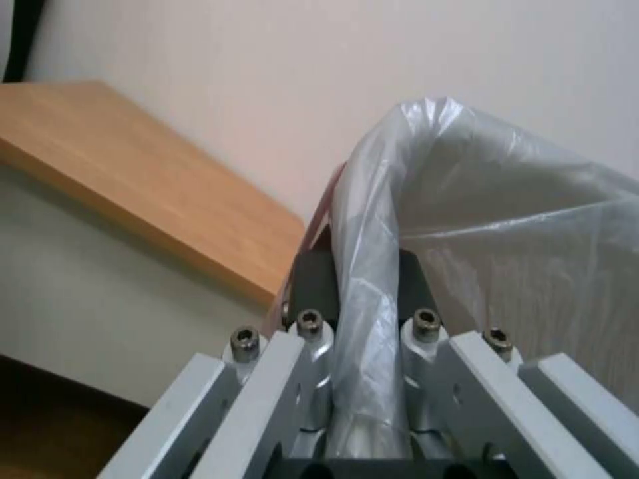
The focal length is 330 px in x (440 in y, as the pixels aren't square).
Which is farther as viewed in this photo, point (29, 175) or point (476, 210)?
point (29, 175)

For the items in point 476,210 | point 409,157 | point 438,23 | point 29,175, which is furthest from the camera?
point 438,23

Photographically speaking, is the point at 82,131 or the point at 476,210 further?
the point at 82,131

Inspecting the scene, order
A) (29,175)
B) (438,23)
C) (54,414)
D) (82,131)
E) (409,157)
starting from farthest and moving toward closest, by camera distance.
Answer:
1. (438,23)
2. (54,414)
3. (82,131)
4. (29,175)
5. (409,157)

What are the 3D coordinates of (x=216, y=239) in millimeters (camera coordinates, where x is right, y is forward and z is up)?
(-108, 341, 0)

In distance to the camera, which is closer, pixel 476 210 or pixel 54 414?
pixel 476 210

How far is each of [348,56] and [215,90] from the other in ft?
0.827

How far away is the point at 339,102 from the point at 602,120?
67.2 centimetres

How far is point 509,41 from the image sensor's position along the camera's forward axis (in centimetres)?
68.7

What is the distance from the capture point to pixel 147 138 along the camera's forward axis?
0.455m

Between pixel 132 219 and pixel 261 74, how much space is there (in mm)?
384

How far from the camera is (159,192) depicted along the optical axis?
1.130 ft

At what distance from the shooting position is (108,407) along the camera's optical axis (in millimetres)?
572

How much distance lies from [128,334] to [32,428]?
1.051 ft

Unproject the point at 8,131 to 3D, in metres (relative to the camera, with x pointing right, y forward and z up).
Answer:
(-0.248, 0.255, 0.064)

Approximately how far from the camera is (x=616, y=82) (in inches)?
30.23

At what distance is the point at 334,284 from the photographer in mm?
113

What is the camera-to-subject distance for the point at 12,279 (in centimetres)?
28.2

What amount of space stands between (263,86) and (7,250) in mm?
424

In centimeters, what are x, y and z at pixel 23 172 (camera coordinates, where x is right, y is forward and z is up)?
(-24.1, 26.1, 4.1)

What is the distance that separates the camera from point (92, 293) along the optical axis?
11.83 inches

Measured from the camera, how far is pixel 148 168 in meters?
0.377

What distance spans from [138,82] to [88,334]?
14.62 inches
